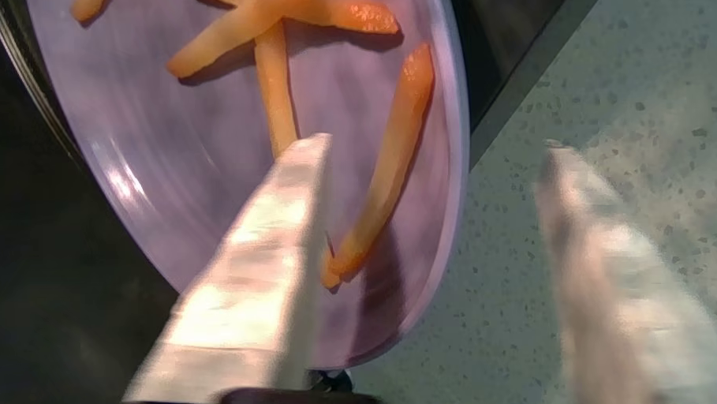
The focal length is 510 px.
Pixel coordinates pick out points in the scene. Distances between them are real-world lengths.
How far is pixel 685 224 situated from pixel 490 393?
0.412 feet

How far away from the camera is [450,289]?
0.229 meters

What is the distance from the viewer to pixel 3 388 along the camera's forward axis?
0.832 feet

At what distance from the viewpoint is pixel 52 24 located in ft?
0.680

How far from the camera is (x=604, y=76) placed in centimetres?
14.9

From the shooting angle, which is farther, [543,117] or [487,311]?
[487,311]

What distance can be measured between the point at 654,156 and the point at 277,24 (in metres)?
0.126

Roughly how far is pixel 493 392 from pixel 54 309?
0.741 ft

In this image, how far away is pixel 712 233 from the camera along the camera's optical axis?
0.149 m

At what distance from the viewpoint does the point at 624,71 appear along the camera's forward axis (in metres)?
0.145

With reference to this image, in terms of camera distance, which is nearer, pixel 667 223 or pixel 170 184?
pixel 667 223

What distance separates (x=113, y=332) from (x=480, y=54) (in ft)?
0.807

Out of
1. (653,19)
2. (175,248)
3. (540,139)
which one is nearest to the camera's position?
(653,19)

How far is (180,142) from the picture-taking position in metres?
0.221

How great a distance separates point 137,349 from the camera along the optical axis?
11.00 inches

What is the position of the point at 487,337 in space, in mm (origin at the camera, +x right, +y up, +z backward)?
(57, -60, -225)

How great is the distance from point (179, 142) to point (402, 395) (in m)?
0.177

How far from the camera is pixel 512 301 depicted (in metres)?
0.208

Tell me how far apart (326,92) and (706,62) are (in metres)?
0.109

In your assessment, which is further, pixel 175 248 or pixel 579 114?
pixel 175 248

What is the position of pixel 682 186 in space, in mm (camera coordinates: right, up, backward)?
(98, 5, -148)

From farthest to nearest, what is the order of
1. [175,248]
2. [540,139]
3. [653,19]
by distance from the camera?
[175,248] > [540,139] > [653,19]

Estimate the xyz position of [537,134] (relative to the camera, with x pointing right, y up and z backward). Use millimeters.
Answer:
(62, 23, -173)
